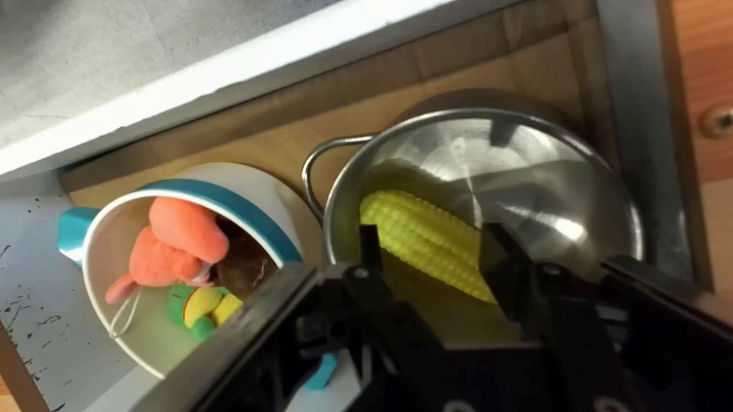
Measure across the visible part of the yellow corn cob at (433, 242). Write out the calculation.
True size ≈ 3.1 cm
Endpoints: (419, 270), (450, 212)
Apparent size = √((450 - 419)² + (270 - 212)²) = 66 px
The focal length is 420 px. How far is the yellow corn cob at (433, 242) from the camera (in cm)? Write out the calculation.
Depth = focal length × true size / apparent size = 420 × 3.1 / 66 = 19.7 cm
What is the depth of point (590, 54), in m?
0.168
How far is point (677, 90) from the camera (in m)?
0.100
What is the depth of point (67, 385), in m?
0.263
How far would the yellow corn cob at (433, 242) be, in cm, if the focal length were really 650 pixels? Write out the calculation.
Depth = focal length × true size / apparent size = 650 × 3.1 / 66 = 30.5 cm
